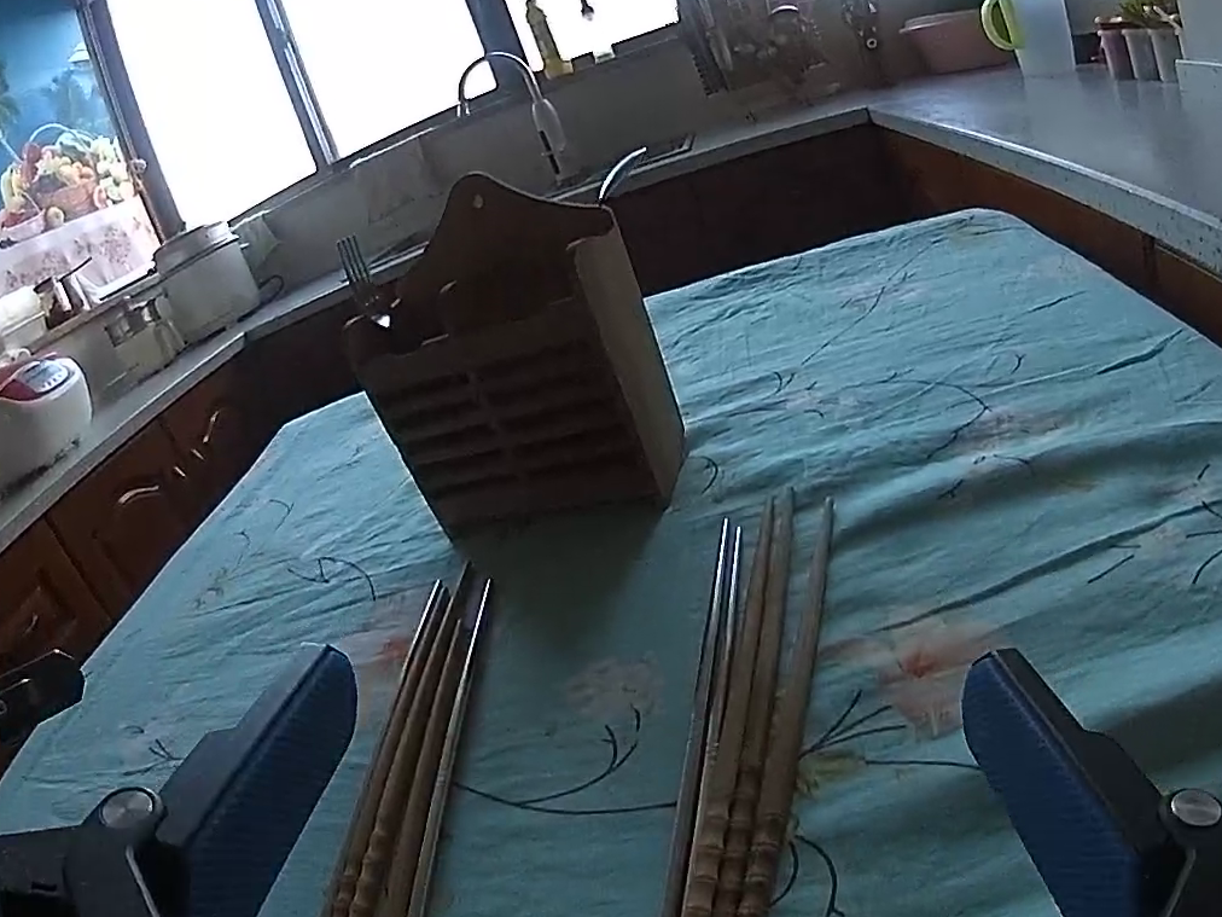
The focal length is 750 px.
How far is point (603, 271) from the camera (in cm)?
35.0
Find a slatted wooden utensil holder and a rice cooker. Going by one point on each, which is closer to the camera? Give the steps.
Slatted wooden utensil holder: at (515, 378), depth ≈ 36.0 cm
Rice cooker: at (205, 270), depth ≈ 172.5 cm
Comparison: 36.0 < 172.5
Closer: slatted wooden utensil holder
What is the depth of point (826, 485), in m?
0.342
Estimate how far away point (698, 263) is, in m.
1.393
